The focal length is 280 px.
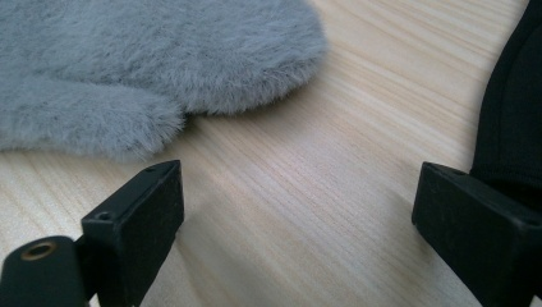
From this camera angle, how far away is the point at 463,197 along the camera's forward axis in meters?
0.069

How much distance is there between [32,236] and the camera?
0.338 feet

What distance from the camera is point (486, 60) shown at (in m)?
0.139

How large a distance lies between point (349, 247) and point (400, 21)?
0.424ft

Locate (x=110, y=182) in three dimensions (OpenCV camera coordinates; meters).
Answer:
(-0.065, 0.011, 0.113)

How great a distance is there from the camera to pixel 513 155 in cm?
10.4

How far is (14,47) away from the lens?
0.105 metres

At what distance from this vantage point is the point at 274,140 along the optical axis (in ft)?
0.393

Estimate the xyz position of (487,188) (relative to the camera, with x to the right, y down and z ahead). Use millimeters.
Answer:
(56, 9, 71)

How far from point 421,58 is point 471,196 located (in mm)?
99

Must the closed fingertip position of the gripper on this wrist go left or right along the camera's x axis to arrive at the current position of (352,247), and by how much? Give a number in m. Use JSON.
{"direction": "right", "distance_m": 0.020}

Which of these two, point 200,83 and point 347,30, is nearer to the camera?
point 200,83

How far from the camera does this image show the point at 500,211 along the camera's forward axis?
0.198ft

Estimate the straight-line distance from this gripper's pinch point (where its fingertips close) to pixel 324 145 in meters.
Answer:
0.019

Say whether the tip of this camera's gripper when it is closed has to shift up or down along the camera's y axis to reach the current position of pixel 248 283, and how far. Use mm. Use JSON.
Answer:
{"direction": "down", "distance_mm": 36}

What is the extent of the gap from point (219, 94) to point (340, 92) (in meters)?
0.059

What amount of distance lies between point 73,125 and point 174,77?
0.039m

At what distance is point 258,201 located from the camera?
0.107 metres

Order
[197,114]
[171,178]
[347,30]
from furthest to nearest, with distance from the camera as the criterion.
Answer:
1. [347,30]
2. [197,114]
3. [171,178]

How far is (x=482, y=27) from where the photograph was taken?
0.493 ft

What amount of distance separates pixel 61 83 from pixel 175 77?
41 millimetres

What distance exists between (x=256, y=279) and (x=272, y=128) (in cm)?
6.1

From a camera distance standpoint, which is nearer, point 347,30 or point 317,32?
point 317,32

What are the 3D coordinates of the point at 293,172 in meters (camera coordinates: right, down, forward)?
(0.010, 0.007, 0.113)

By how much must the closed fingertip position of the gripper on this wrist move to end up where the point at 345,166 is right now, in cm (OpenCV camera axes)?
(2.2, -0.3, 0.1)

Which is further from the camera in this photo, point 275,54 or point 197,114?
point 197,114

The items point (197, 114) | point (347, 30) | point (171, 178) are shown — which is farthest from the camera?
point (347, 30)
